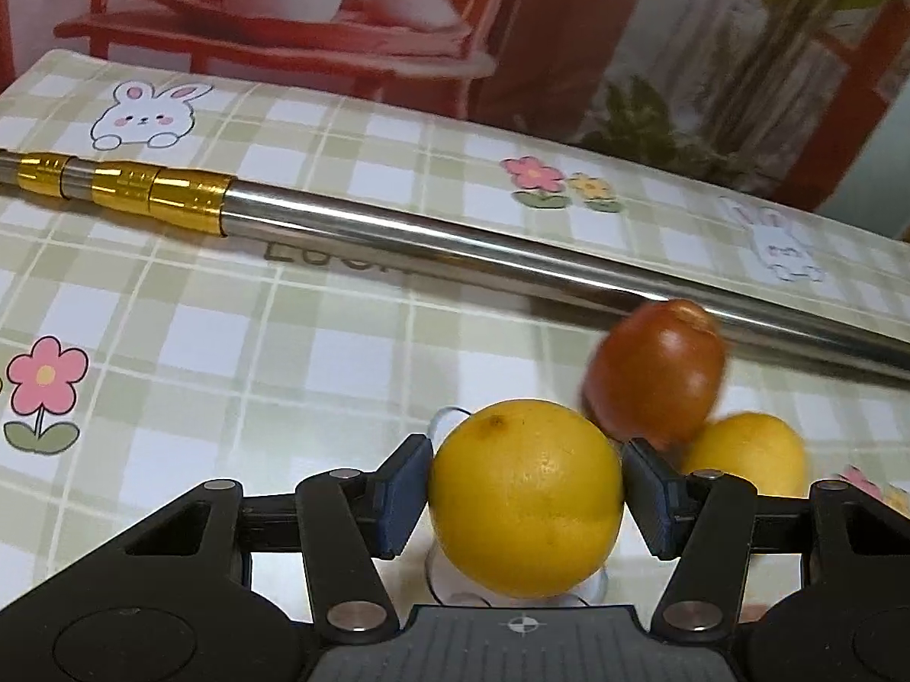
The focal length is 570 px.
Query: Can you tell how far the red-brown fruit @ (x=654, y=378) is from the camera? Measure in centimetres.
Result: 22.0 centimetres.
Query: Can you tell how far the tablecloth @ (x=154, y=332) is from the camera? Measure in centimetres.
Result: 20.2 centimetres.
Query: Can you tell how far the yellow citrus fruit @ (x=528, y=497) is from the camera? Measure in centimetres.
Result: 11.8 centimetres.
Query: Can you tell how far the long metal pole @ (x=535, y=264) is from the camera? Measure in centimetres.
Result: 26.5 centimetres.
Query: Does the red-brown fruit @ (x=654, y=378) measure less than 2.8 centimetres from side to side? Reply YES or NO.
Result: NO.
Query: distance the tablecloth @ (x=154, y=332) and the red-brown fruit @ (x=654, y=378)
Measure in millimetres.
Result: 206 millimetres.
